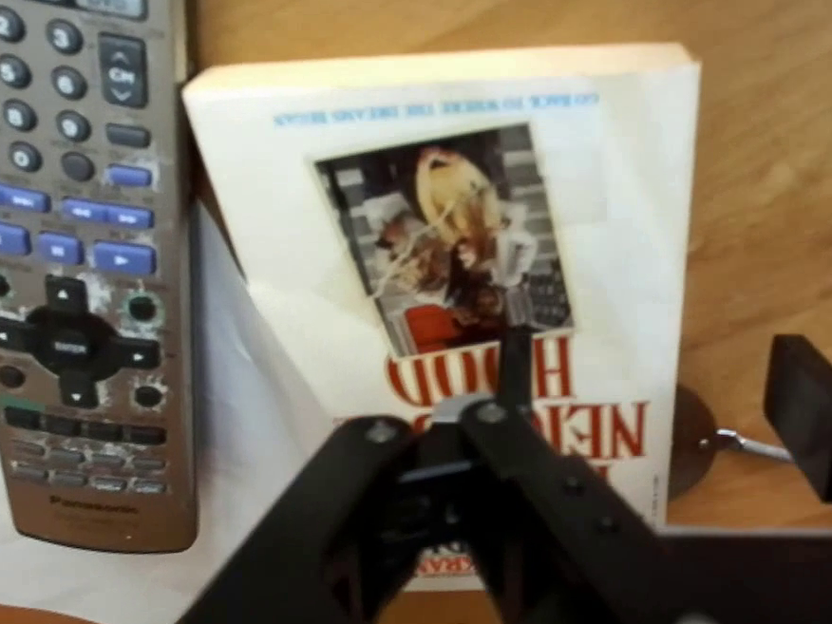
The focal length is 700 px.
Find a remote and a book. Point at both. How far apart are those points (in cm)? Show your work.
Remote: pixel (48, 31), depth ~ 13.3 cm
Book: pixel (454, 188), depth ~ 15.3 cm
Gap across the image ~ 8.0 cm
Depth gap = 15.3 - 13.3 = 2.0 cm
Straight-line distance = sqrt(gap across the image**2 + depth gap**2) = sqrt(8.0**2 + 2.0**2) = 8.2 cm
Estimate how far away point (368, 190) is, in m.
0.153
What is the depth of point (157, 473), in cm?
19.5
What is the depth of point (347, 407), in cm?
19.0
